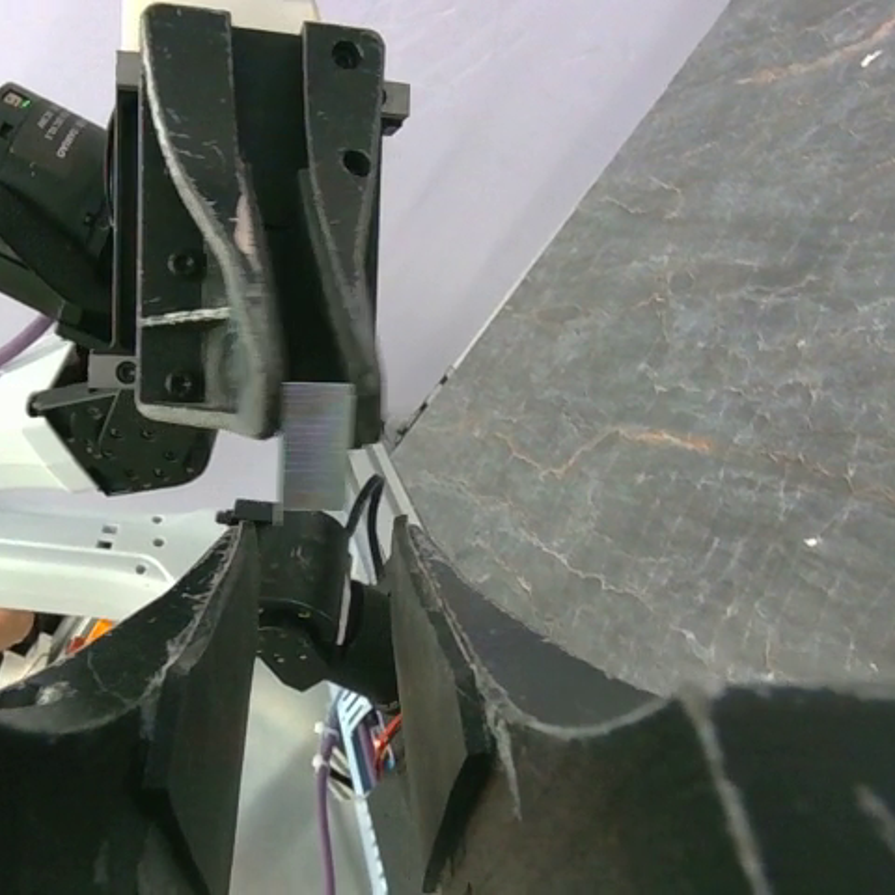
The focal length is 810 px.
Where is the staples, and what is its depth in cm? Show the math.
Location: (316, 439)
Endpoints: (312, 509), (319, 383)
Size in the image = √((319 − 312)² + (509 − 383)²) = 126 px
Real size ≈ 2.3 cm
Depth = focal length × real size / size in the image = 810 × 2.3 / 126 = 14.8 cm
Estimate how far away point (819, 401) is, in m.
0.356
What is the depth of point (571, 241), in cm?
61.2
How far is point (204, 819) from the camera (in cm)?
9.6
